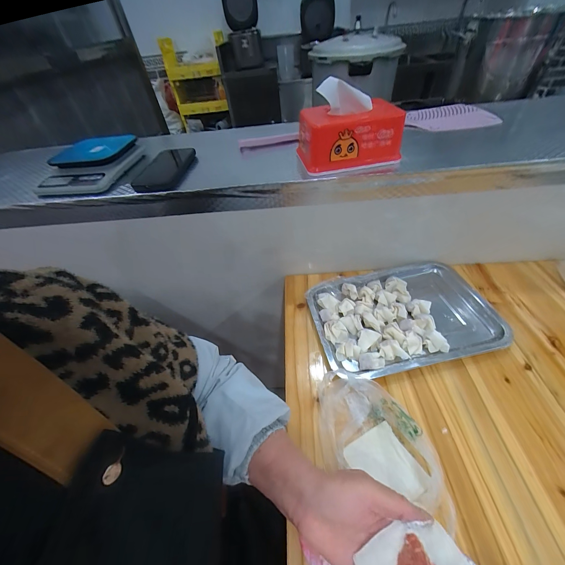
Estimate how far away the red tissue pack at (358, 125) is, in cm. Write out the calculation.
Edge pixels: (299, 125), (404, 125)
True size: about 17.3 cm
Size in pixels = 404 - 299 = 105 px
Focal length: about 250 px
Depth = focal length * true size / size in pixels = 250 * 17.3 / 105 = 41.2 cm
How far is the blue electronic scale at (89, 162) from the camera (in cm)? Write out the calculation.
Edge pixels: (34, 192), (144, 146)
True size: about 23.8 cm
Size in pixels = sqrt((144 - 34)^2 + (192 - 146)^2) = 119 px
Depth = focal length * true size / size in pixels = 250 * 23.8 / 119 = 50.0 cm
